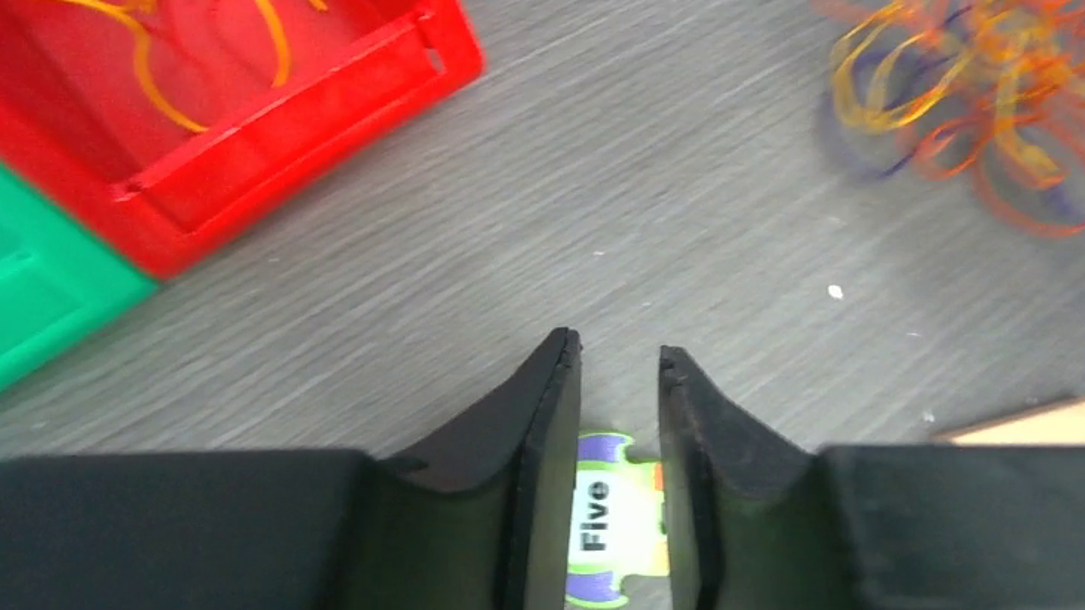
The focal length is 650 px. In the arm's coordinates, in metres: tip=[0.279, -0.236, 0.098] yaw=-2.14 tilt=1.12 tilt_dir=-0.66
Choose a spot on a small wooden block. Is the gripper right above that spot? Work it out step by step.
Small wooden block: pixel (1079, 421)
Going straight down, the gripper lands at: (576, 384)
Gap right in the image ≈ 0.199 m
Gap up in the image ≈ -0.014 m
Image right, in the arm's axes = (cos(yaw), sin(yaw)) = (cos(-2.14), sin(-2.14)) = (-0.539, -0.842)
Image up, in the arm's axes = (-sin(yaw), cos(yaw)) = (0.842, -0.539)
Move = gap right · image right + gap up · image up = 0.199 · (-0.539, -0.842) + (-0.014) · (0.842, -0.539) = (-0.119, -0.160) m
Target = tip + move = (0.279, -0.236) + (-0.119, -0.160) = (0.160, -0.396) m
Length of the move = √((-0.119)² + (-0.160)²) = 0.199 m
Lined up (within 0.02 m)? 0.199 ≥ 0.02, so no
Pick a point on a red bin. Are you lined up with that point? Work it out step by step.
Red bin: pixel (168, 186)
Going straight down, the gripper lands at: (576, 384)
Gap right in the image ≈ -0.119 m
Gap up in the image ≈ 0.050 m
Image right, in the arm's axes = (cos(yaw), sin(yaw)) = (cos(-2.14), sin(-2.14)) = (-0.539, -0.842)
Image up, in the arm's axes = (-sin(yaw), cos(yaw)) = (0.842, -0.539)
Move = gap right · image right + gap up · image up = -0.119 · (-0.539, -0.842) + 0.050 · (0.842, -0.539) = (0.106, 0.073) m
Target = tip + move = (0.279, -0.236) + (0.106, 0.073) = (0.385, -0.163) m
Length of the move = √(0.106² + 0.073²) = 0.129 m
Lined up (within 0.02 m)? 0.129 ≥ 0.02, so no
